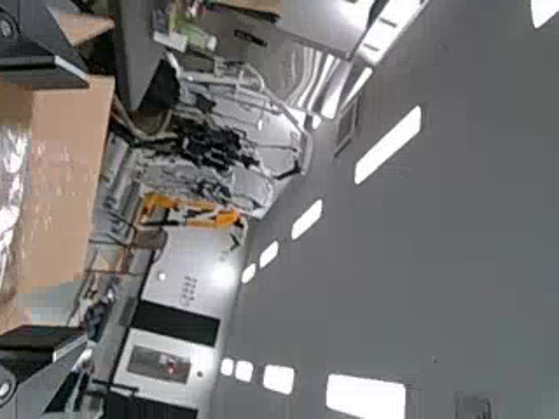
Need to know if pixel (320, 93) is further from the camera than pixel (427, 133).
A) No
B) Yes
B
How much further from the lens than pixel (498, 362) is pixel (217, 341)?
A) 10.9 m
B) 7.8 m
B
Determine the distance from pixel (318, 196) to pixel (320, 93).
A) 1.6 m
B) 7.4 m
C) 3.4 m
A
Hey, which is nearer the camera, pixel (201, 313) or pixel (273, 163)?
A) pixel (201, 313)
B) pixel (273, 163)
B
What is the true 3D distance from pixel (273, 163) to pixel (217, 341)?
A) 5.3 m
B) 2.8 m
A
